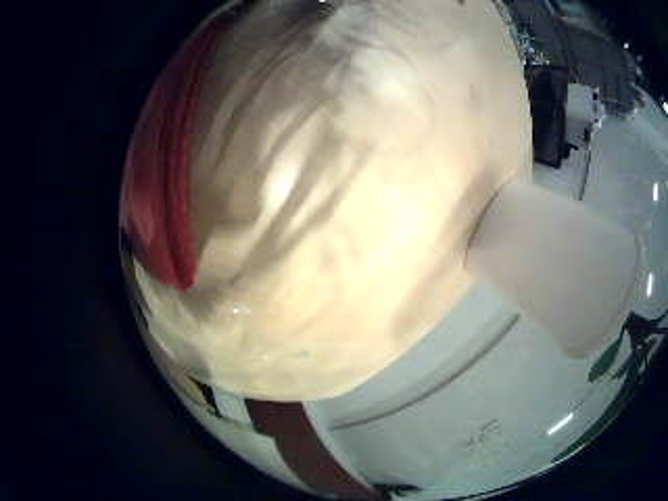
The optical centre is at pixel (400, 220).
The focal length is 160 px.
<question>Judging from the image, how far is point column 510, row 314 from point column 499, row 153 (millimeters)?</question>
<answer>The distance is about 714 millimeters.</answer>
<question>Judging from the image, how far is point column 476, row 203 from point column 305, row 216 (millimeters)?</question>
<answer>The distance is about 159 millimeters.</answer>
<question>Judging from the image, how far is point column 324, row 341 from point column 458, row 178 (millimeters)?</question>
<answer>The distance is about 203 millimeters.</answer>
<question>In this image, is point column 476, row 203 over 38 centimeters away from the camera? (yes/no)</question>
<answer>No</answer>
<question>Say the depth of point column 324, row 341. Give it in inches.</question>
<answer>Point column 324, row 341 sits about 4.9 inches away.</answer>
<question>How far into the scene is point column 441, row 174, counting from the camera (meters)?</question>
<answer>It's 0.112 meters away.</answer>
